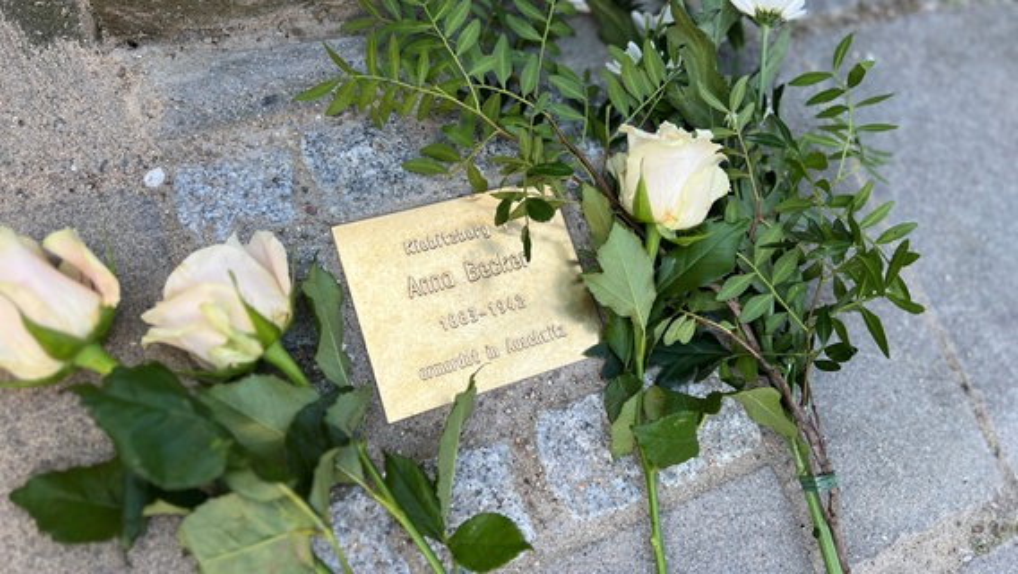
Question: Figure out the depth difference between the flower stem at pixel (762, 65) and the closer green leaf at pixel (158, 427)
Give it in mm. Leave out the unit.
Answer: 170

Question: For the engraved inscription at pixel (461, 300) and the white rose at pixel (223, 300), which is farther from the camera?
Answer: engraved inscription

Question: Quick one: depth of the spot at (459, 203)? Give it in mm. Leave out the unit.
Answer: 630

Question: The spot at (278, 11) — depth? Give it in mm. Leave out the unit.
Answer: 666

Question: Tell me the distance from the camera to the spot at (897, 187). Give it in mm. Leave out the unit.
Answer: 771

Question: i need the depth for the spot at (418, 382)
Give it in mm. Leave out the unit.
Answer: 593

